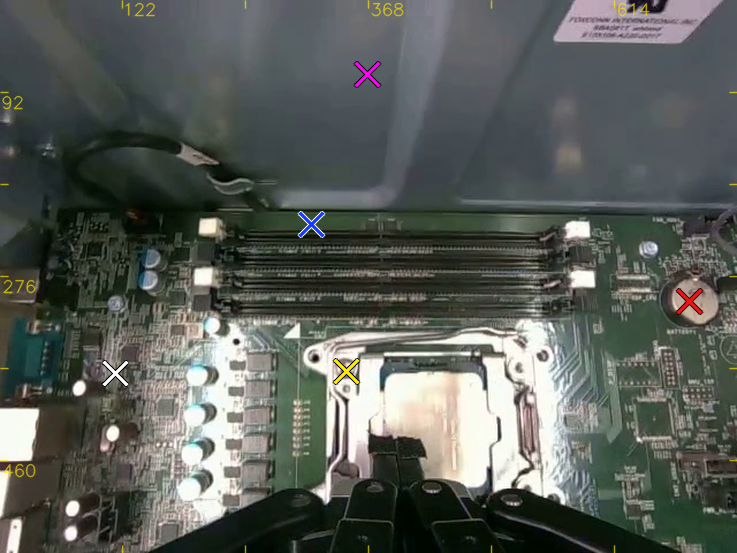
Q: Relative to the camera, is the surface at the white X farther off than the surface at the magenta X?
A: yes
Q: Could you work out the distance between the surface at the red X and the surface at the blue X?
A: The distance from the surface at the red X to the surface at the blue X is 16.5 cm.
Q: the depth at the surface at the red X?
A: Looking through the camera, the surface at the red X is about 19.2 cm away.
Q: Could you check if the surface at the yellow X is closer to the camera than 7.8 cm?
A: no
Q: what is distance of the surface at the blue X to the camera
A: The z-distance from the camera to the surface at the blue X is 20.0 cm.
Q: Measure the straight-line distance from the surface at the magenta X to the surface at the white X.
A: The distance separating the surface at the magenta X and the surface at the white X is roughly 15.2 cm.
